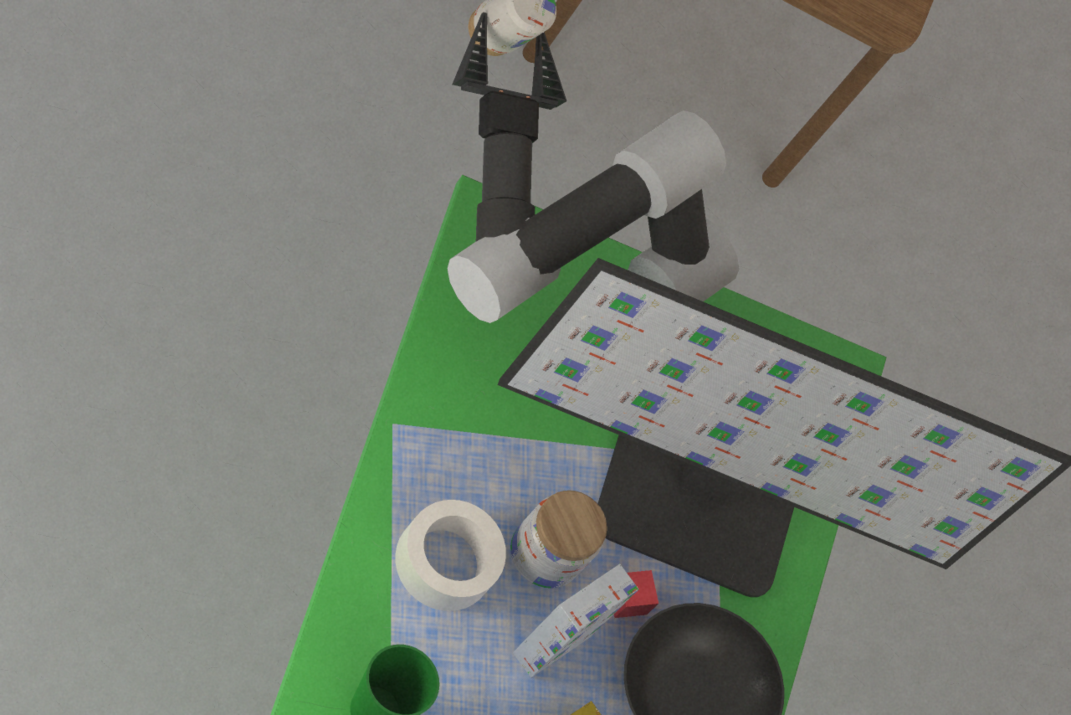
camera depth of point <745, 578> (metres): 4.72
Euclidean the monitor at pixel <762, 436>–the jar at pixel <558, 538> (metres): 0.25
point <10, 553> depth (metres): 5.30
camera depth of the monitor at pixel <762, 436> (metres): 4.55
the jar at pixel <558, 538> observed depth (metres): 4.56
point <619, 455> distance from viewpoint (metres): 4.73
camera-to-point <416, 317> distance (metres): 4.73
